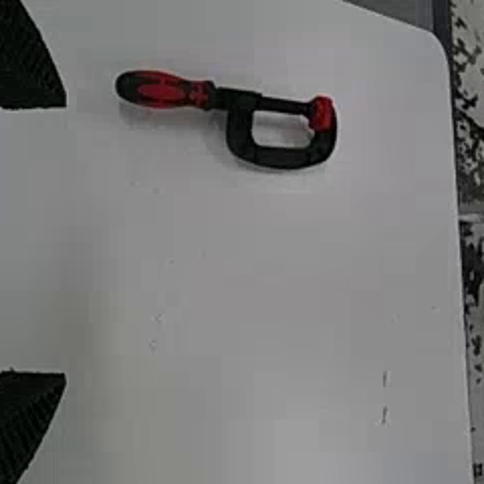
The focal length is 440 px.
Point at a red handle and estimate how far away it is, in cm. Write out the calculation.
Location: (148, 87)
Edge pixels: (117, 88), (216, 92)
Size in pixels = √((216 − 117)² + (92 − 88)²) = 99 px
Actual size ≈ 7.5 cm
Distance = focal length × actual size / size in pixels = 440 × 7.5 / 99 = 33.3 cm
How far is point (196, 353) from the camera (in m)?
0.351
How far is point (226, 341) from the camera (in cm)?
36.4
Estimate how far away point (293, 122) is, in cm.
41.3
